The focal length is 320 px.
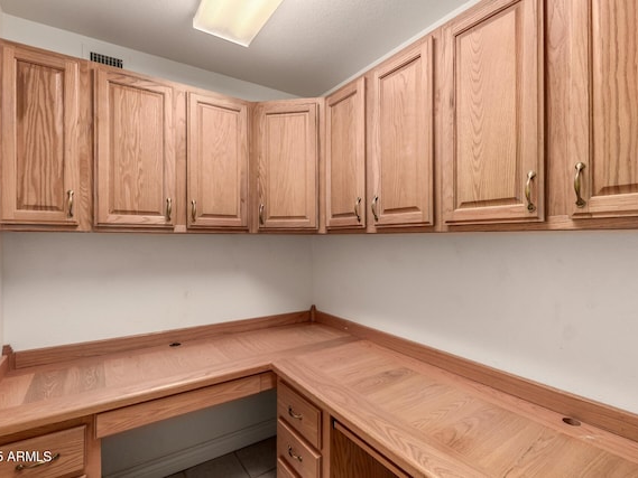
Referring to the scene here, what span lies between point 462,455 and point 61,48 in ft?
8.26

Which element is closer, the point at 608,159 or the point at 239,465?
the point at 608,159

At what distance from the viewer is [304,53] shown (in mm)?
1876

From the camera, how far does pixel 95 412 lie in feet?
4.24

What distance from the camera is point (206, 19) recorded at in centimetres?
143

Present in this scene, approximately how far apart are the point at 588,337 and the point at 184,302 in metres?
2.05

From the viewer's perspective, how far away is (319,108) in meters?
1.88

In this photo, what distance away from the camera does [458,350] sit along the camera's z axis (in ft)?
4.99

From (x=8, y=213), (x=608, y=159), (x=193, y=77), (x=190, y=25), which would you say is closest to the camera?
(x=608, y=159)

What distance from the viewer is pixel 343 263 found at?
2282mm

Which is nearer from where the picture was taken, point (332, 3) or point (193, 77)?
point (332, 3)

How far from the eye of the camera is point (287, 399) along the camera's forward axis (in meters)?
1.60

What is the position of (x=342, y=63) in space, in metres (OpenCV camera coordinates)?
(0.15, -1.10, 2.00)

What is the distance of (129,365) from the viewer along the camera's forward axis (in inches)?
66.1

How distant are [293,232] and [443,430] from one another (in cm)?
122

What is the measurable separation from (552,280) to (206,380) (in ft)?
5.04

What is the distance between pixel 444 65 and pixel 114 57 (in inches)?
69.6

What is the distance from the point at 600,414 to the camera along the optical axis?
1.05m

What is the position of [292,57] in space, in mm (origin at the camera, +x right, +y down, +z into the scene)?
(-157, -1082, 1926)

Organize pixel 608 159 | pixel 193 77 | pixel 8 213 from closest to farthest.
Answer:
1. pixel 608 159
2. pixel 8 213
3. pixel 193 77

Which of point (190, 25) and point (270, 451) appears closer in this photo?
point (190, 25)

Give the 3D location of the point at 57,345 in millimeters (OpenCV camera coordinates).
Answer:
(-1350, 552, 1723)

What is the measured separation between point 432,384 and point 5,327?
2042 millimetres
